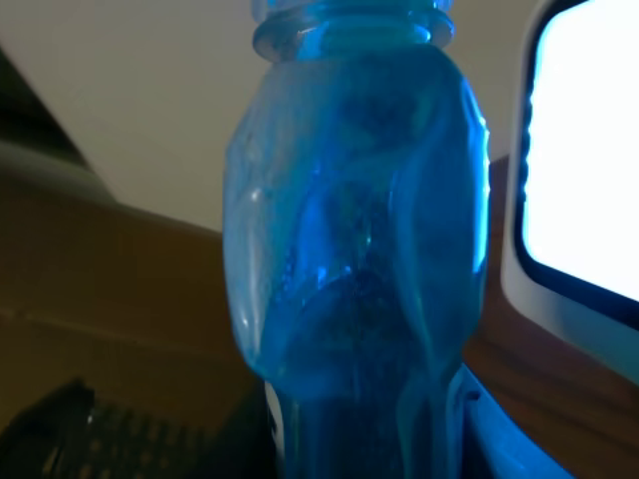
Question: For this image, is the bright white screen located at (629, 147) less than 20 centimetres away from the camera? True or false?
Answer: true

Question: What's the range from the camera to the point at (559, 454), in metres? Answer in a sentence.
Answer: In camera coordinates, the point at (559, 454) has a depth of 0.174 metres.

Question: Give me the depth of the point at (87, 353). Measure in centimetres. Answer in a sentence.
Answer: The distance from the camera to the point at (87, 353) is 73.0 centimetres.

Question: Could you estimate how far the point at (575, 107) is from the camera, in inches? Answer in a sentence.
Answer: The point at (575, 107) sits 4.4 inches from the camera.

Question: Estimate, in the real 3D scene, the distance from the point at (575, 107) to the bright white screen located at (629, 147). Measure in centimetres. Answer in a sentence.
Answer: Taking depth into account, the point at (575, 107) and the bright white screen located at (629, 147) are 2.0 centimetres apart.

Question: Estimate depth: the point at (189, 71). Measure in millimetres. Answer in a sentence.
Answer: The estimated depth of the point at (189, 71) from the camera is 302 millimetres.

